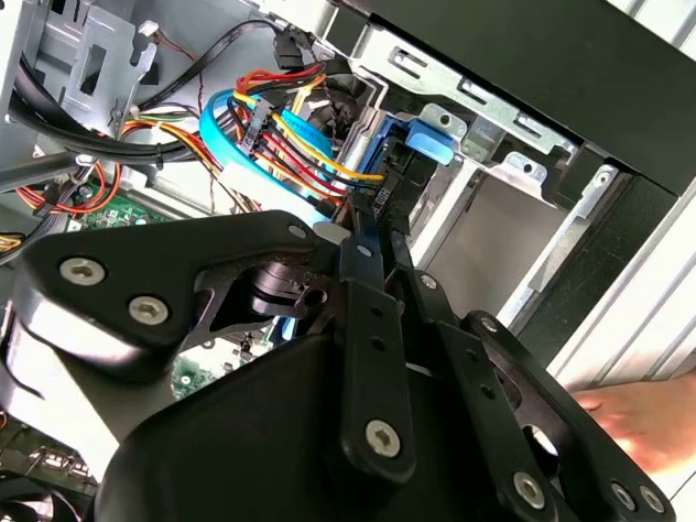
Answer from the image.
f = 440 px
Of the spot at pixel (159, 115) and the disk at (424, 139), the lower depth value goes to the disk at (424, 139).
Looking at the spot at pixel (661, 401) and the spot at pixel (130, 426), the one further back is the spot at pixel (661, 401).
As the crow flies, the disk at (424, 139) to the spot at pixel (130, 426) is 12.7 cm.
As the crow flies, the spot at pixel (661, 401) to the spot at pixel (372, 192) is 36.8 cm.
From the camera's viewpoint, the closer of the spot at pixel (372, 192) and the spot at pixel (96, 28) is the spot at pixel (372, 192).
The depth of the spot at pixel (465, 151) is 16.1 cm.
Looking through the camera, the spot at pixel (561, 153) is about 15.4 cm away.
